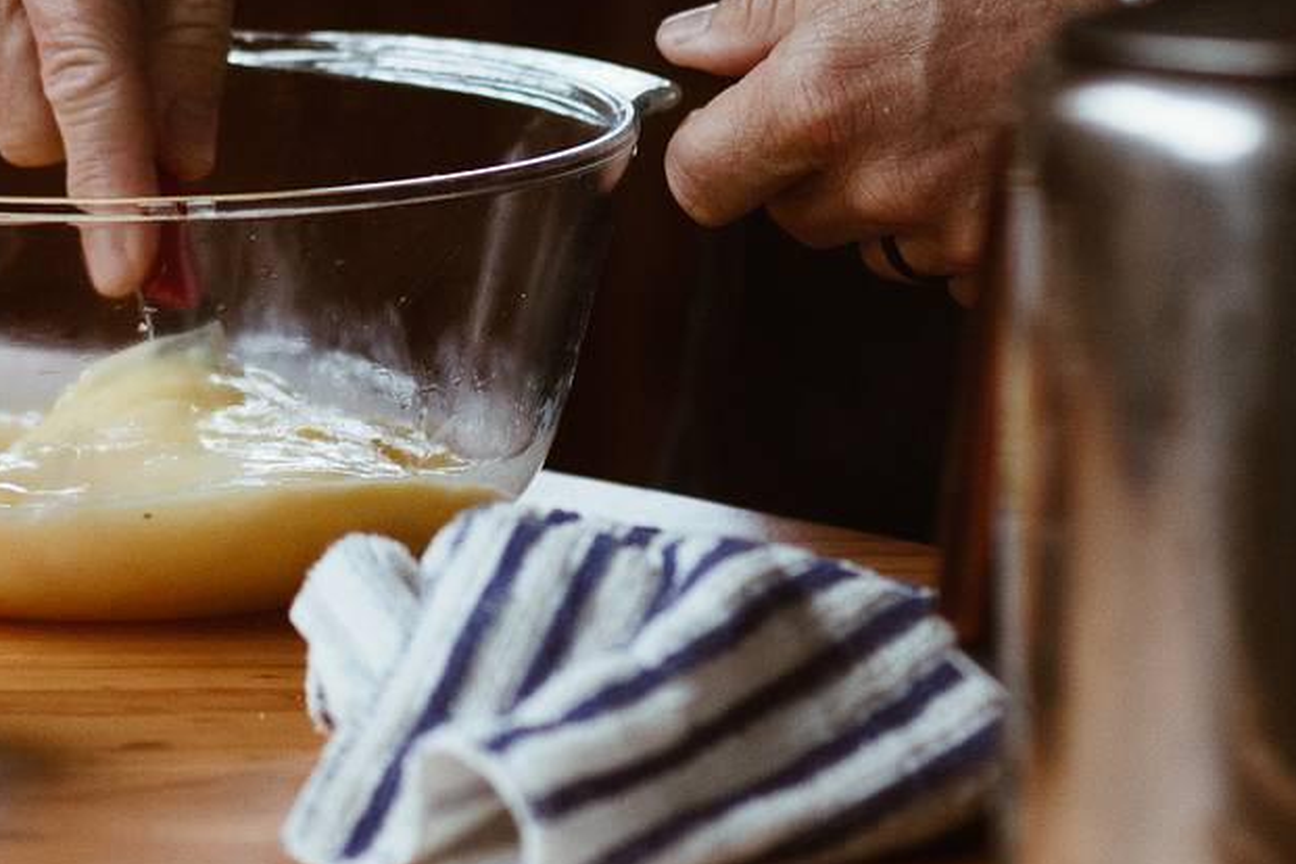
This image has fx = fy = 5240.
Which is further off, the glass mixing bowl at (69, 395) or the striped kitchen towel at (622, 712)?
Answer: The glass mixing bowl
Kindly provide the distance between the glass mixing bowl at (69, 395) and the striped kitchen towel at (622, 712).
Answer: 27.9 cm
